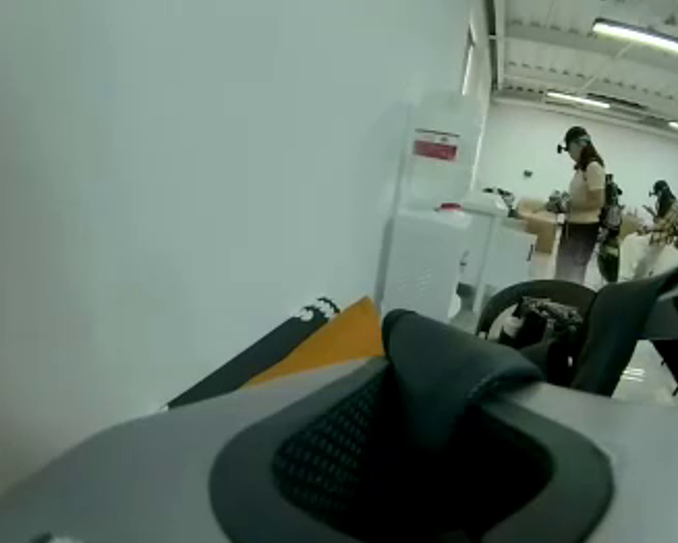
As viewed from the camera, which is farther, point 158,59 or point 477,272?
point 477,272

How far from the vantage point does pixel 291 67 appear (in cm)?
52.9

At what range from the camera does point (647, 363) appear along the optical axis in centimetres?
160.4

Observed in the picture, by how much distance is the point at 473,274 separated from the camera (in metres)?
2.131

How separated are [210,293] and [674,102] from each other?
6694 millimetres

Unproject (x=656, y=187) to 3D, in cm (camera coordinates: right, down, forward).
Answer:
(397.8, -91.3, 259.2)

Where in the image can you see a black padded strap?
(446, 369)

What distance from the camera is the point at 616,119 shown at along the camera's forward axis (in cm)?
361.2

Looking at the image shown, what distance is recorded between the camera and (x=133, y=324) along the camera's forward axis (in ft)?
1.398

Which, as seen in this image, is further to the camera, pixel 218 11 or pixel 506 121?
pixel 506 121

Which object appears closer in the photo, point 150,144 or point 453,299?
point 150,144

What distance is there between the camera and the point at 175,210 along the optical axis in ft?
1.438

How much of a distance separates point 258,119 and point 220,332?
389 mm

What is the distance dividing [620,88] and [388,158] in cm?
541.2

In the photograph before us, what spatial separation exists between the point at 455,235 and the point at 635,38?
2.946m

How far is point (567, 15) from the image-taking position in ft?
6.769

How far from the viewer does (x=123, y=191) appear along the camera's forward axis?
361 mm

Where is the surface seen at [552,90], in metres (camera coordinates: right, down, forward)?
(3.418, -2.922, 3.745)
